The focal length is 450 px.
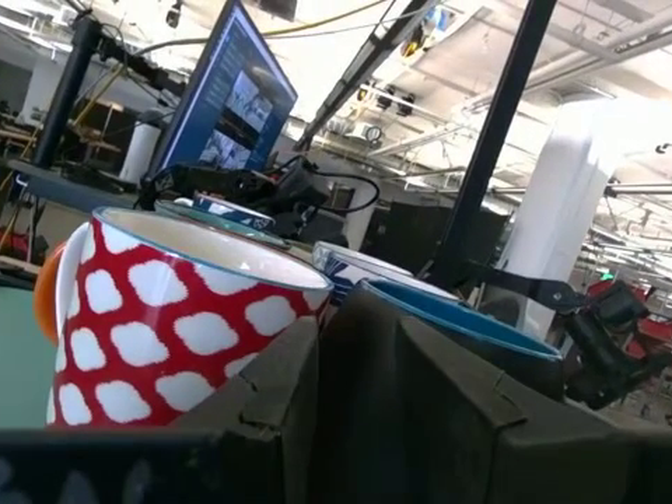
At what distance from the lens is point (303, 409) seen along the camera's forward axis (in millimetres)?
76

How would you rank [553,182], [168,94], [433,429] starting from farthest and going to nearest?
[553,182]
[168,94]
[433,429]

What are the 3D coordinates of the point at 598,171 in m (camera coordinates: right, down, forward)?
(2.044, -0.628, 3.612)

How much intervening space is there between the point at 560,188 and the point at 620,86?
1129 millimetres

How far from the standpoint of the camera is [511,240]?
3794 millimetres

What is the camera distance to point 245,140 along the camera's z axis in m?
1.33

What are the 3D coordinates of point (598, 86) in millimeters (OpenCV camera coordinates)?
(2229, -1412, 3938)

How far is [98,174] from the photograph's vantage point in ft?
3.87

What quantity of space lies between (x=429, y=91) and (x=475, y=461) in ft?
18.42

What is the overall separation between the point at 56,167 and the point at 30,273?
0.54 meters

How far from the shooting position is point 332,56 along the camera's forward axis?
14.302ft

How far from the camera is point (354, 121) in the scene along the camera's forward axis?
549.3 cm

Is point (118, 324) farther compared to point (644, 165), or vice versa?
point (644, 165)

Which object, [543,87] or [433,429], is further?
[543,87]

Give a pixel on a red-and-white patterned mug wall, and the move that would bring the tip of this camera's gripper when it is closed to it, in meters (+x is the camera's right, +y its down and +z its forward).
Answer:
(174,329), offset (-0.049, 0.001, 0.009)

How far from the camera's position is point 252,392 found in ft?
0.22

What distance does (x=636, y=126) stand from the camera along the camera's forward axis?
3.83 metres

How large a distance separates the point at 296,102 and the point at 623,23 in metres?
2.78
